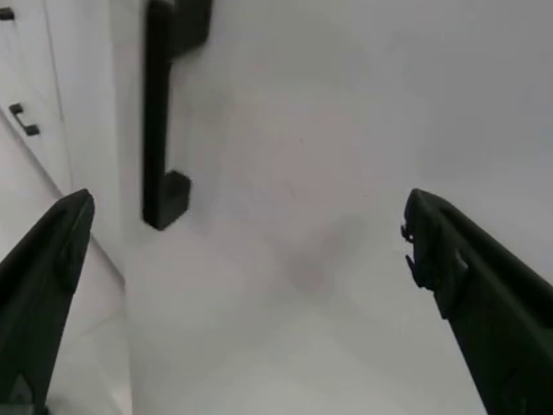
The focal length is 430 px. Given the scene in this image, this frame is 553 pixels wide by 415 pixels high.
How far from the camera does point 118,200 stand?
1.853 feet

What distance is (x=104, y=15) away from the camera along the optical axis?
15.44 inches

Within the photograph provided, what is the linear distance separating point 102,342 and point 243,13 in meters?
0.645

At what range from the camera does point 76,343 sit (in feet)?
2.299

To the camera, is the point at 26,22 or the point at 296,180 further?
the point at 26,22

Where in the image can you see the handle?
[161, 110]

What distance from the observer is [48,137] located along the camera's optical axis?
0.734 m

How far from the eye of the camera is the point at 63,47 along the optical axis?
20.01 inches

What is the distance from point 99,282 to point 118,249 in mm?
172

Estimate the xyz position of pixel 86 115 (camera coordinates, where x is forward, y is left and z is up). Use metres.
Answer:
(0.536, 0.253, 0.122)

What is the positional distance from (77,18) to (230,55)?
0.929ft

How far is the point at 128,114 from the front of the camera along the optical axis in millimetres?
442

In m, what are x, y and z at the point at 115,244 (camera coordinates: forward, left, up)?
(0.660, 0.263, -0.061)

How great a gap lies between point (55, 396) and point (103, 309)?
162mm

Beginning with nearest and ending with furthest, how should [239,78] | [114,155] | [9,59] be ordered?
[239,78]
[114,155]
[9,59]

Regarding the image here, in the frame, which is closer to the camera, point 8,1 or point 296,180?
point 296,180

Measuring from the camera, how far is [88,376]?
2.189 feet

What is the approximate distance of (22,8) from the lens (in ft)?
1.886
